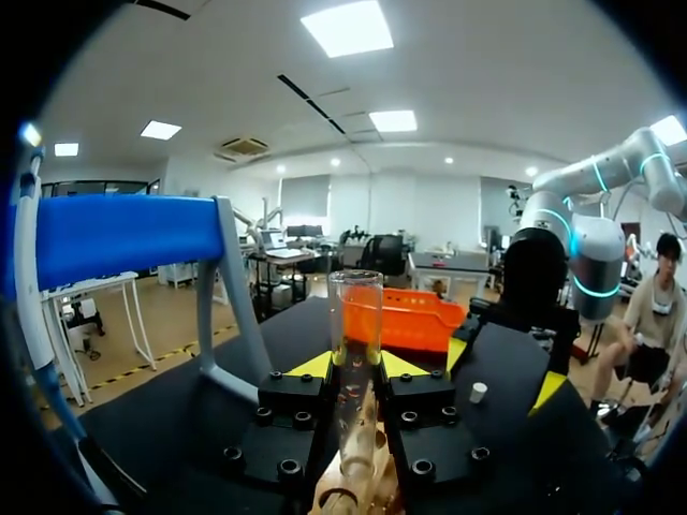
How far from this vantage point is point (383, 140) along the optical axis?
3.455 m

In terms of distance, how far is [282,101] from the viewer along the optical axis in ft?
6.968

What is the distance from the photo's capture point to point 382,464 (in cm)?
11.5

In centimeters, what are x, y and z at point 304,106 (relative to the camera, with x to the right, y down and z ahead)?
(-65.2, -207.5, 232.5)

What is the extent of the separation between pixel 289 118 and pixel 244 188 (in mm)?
2934

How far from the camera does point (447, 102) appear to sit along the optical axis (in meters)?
2.005

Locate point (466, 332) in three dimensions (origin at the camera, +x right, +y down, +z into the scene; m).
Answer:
(0.111, 0.063, 0.203)

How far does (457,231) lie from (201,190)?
5719 millimetres

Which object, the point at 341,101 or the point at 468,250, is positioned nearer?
the point at 341,101

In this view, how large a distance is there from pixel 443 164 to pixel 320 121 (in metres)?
2.699

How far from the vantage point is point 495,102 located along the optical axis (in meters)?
1.713

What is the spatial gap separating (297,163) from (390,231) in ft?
8.544

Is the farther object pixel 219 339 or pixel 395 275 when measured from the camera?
pixel 395 275

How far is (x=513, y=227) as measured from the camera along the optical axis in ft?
14.349

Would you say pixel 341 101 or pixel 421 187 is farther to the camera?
pixel 421 187

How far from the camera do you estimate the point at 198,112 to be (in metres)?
1.894

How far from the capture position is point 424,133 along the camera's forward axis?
3028 millimetres
